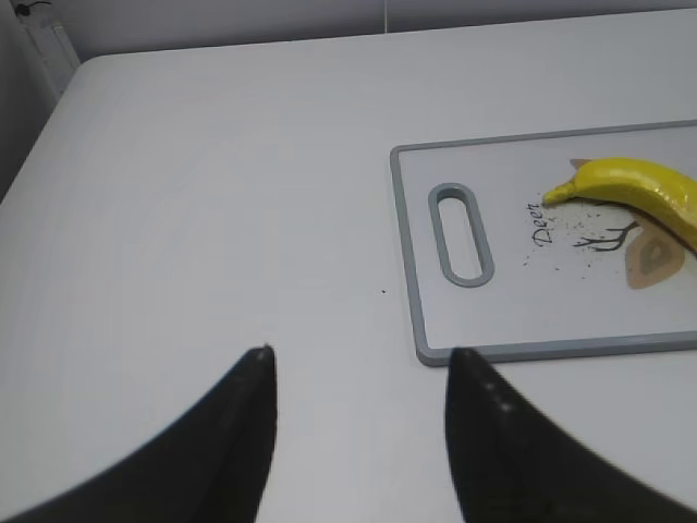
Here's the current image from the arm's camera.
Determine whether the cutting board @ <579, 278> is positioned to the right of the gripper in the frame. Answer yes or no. Yes.
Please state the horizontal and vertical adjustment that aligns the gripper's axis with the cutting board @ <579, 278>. Right 165 millimeters, then down 89 millimeters.
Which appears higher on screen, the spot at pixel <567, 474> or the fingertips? The fingertips.
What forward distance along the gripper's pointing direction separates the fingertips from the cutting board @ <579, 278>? 263 millimeters.
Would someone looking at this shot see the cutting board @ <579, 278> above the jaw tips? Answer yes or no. Yes.
